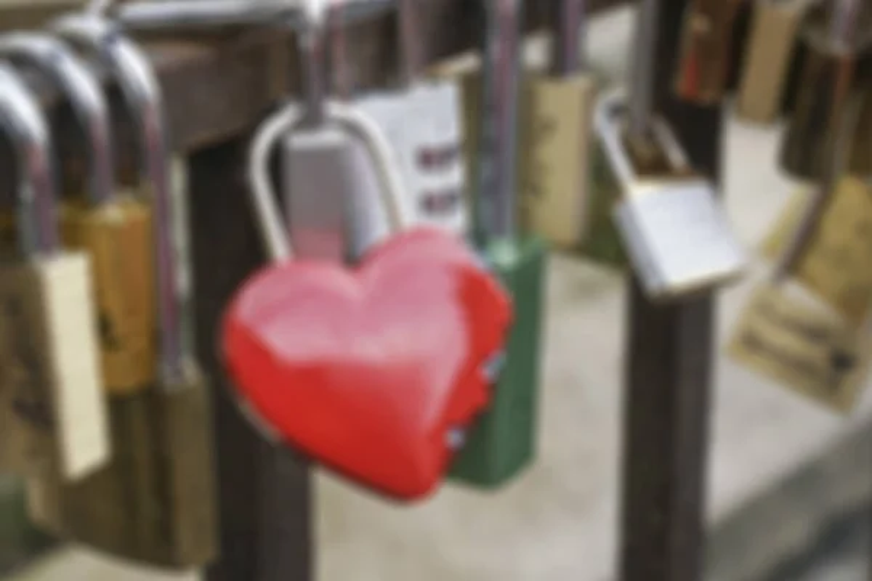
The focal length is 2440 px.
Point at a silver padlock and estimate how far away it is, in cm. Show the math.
Location: (667, 214)
Edge pixels: (606, 98), (708, 288)
Span in the image = sqrt((708 - 606)^2 + (288 - 98)^2) = 216 px
Physical span ≈ 4.6 cm
Depth = focal length * physical span / span in the image = 2440 * 4.6 / 216 = 52.0 cm
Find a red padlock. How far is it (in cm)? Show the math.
Location: (365, 339)
Edge pixels: (284, 109), (420, 496)
Span in the image = sqrt((420 - 284)^2 + (496 - 109)^2) = 410 px
Physical span ≈ 7.5 cm
Depth = focal length * physical span / span in the image = 2440 * 7.5 / 410 = 44.6 cm
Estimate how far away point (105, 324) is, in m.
0.444
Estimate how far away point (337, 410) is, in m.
0.445
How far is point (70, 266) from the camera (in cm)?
42.2
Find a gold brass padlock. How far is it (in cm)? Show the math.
Location: (163, 407)
Edge pixels: (111, 23), (150, 564)
Span in the image = sqrt((150 - 111)^2 + (564 - 23)^2) = 542 px
Physical span ≈ 10.3 cm
Depth = focal length * physical span / span in the image = 2440 * 10.3 / 542 = 46.4 cm
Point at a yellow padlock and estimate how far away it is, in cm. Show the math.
Location: (118, 283)
Edge pixels: (105, 201), (135, 389)
Span in the image = sqrt((135 - 105)^2 + (389 - 201)^2) = 190 px
Physical span ≈ 3.5 cm
Depth = focal length * physical span / span in the image = 2440 * 3.5 / 190 = 44.9 cm
